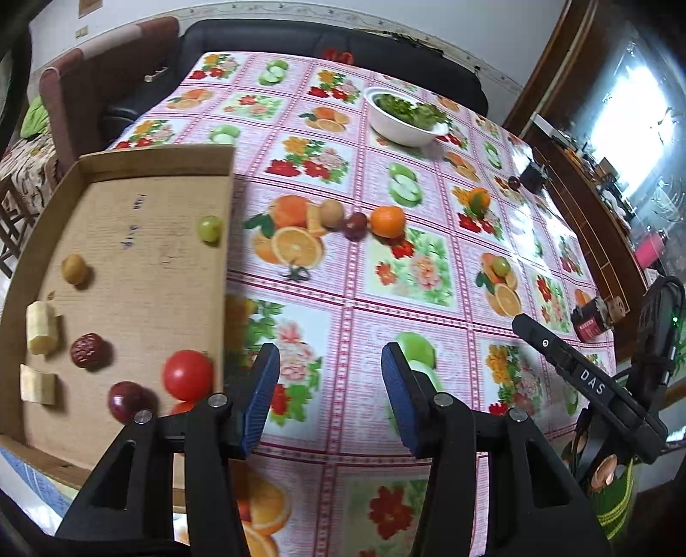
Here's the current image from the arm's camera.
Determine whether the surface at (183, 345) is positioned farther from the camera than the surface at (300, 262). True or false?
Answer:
false
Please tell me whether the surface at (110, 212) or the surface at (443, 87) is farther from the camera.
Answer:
surface at (443, 87)
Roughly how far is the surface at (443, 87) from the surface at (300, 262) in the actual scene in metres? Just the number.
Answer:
1.530
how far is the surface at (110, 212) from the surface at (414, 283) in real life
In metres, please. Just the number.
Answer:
0.311
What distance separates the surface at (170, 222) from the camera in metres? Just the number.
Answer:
0.205
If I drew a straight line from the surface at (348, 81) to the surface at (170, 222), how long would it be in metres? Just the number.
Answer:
0.432
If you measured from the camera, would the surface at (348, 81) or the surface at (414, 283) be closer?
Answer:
surface at (414, 283)
